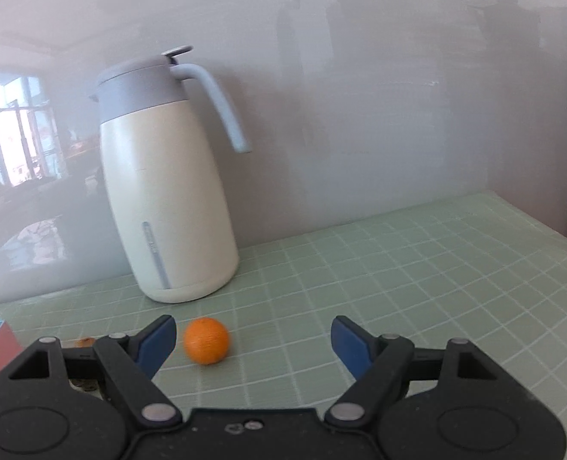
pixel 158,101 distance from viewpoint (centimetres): 27.3
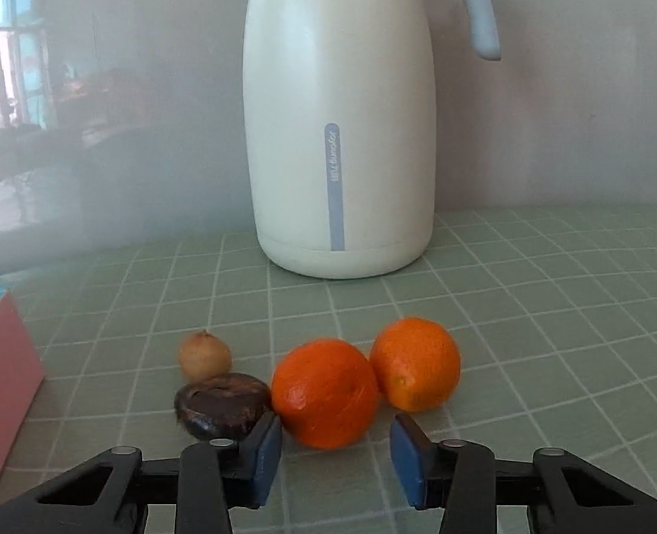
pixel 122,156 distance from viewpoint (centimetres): 35.7
